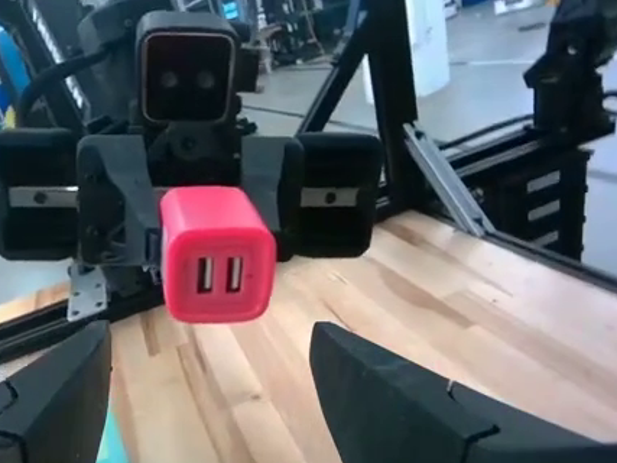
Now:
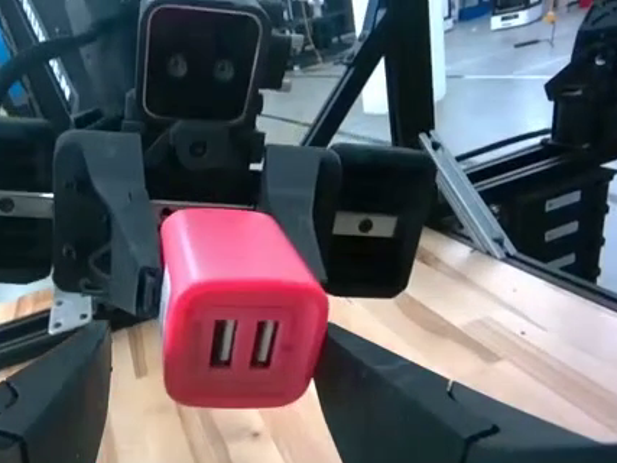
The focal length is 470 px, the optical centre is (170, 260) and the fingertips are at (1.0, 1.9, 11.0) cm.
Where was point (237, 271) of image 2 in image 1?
[212, 223]
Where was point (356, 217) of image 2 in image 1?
[321, 192]
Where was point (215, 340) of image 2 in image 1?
[199, 273]
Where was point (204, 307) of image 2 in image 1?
[190, 249]
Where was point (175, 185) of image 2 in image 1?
[173, 174]
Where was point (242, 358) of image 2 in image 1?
[219, 284]
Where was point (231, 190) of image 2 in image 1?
[218, 175]
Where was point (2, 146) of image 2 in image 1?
[35, 152]
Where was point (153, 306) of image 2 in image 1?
[157, 255]
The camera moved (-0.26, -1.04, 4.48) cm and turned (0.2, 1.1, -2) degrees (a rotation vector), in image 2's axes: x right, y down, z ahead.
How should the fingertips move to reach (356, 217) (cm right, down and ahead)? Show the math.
Match in image 1: (321, 192)
Lens distortion: small
Corrected for the turn = (321, 192) rotated by (-0.2, -1.1, 2) degrees = (313, 199)
Disparity in x = 313 − 356 = -43 px
Pixels from centre = 313 − 170 = 143 px
Depth = (focal length × move right − pixels from centre × move ahead) ÷ disparity = (470 × (-0.26) − 143 × 4.48) ÷ (-43) = (-122.2 − 640.64) ÷ (-43) = -762.84 ÷ (-43) = 17.7 cm
Right of the camera = (x − centre x) × depth ÷ focal length = (356 − 170) × 17.7 ÷ 470 = 7.0 cm
Down from the camera = (y − centre y) × depth ÷ focal length = (217 − 260) × 17.7 ÷ 470 = -1.6 cm
Offset = (right, down, depth) − fingertips = (7.0, -1.6, 17.7) − (1.0, 1.9, 11.0) = (6.0, -3.5, 6.7) cm
Would closing now pinch that exact spot? no
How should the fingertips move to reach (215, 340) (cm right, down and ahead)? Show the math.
Match in image 1: (199, 273)
Lens distortion: small
Corrected for the turn = (199, 273) rotated by (-0.2, -1.1, 2) degrees = (189, 275)
Disparity in y = 275 − 340 = -65 px
Pixels from centre = 275 − 260 = 15 px
Depth = (focal length × move down − pixels from centre × move ahead) ÷ disparity = (470 × (-1.04) − 15 × 4.48) ÷ (-65) = (-488.8 − 67.2) ÷ (-65) = -556 ÷ (-65) = 8.6 cm
Right of the camera = (x − centre x) × depth ÷ focal length = (215 − 170) × 8.6 ÷ 470 = 0.8 cm
Down from the camera = (y − centre y) × depth ÷ focal length = (340 − 260) × 8.6 ÷ 470 = 1.5 cm
Offset = (right, down, depth) − fingertips = (0.8, 1.5, 8.6) − (1.0, 1.9, 11.0) = (-0.2, -0.4, -2.4) cm
Would closing now pinch that exact spot? maybe
